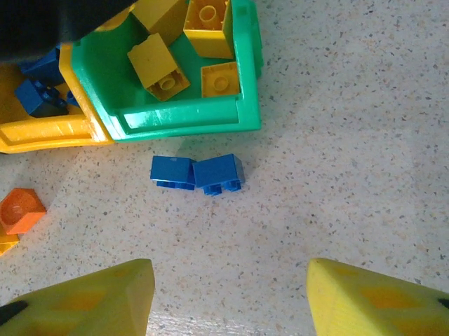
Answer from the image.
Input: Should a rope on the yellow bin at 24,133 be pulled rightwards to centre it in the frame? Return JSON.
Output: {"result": "yes"}
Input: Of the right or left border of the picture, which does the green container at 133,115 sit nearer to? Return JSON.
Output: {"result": "left"}
